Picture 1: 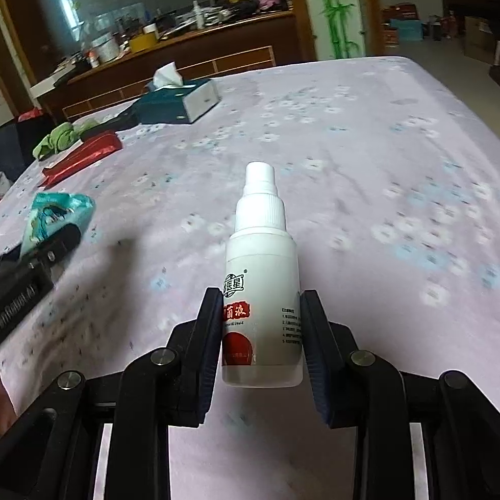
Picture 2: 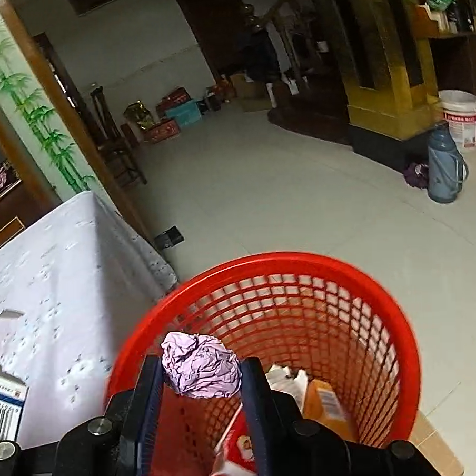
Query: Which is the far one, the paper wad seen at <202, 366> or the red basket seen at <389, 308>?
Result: Of the two, the paper wad seen at <202, 366> and the red basket seen at <389, 308>, the farther is the red basket.
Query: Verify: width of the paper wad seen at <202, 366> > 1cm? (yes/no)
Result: yes
